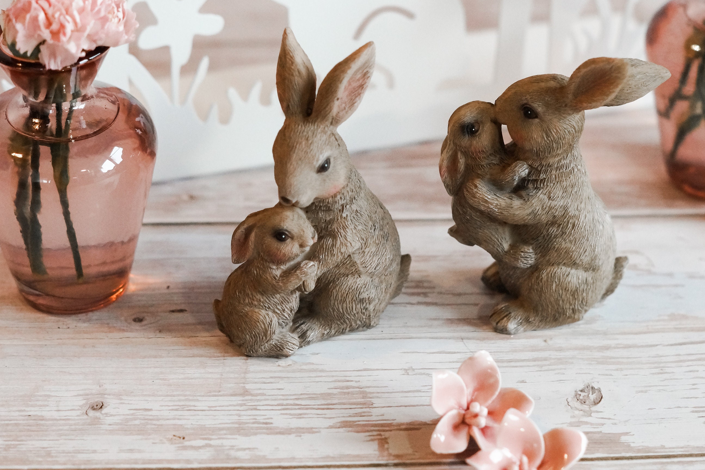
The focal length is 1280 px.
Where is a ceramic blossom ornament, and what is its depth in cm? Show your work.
Pixel: (472, 404)
Opposite edges: (431, 448), (499, 375)
Span in pixels = √((499 − 431)² + (448 − 375)²) = 100 px
Actual span ≈ 3.7 cm
Distance from the camera = focal length × actual span ÷ span in pixels = 1280 × 3.7 ÷ 100 = 47.4 cm
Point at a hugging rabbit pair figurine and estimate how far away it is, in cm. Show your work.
Pixel: (312, 224)
Opposite edges: (290, 354), (339, 63)
Span in pixels = √((339 − 290)² + (354 − 63)²) = 295 px
Actual span ≈ 11.2 cm
Distance from the camera = focal length × actual span ÷ span in pixels = 1280 × 11.2 ÷ 295 = 48.6 cm
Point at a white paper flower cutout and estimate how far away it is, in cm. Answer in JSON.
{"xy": [175, 24], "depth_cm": 57.5}
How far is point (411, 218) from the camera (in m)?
0.592
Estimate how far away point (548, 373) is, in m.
0.500
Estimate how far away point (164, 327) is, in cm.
51.6
